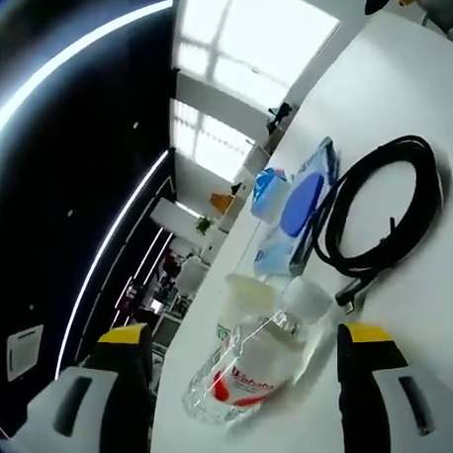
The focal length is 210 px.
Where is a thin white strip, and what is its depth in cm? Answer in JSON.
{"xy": [155, 264], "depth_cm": 454.8}
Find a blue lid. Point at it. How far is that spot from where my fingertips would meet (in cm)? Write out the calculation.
Where the fingertips would meet: at (244, 309), depth ≈ 12.4 cm
Blue lid: at (300, 206), depth ≈ 30.1 cm
Ahead = object depth − fingertip depth = 30.1 − 12.4 = 17.7 cm
Right of the fingertips ≈ 7.9 cm
Down from the fingertips ≈ -8.4 cm
Total distance = √(ahead² + right² + down²) = √(17.7² + 7.9² + (-8.4)²) = 21.1 cm
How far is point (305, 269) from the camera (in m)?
0.220
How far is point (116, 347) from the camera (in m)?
0.069
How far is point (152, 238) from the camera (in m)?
4.731
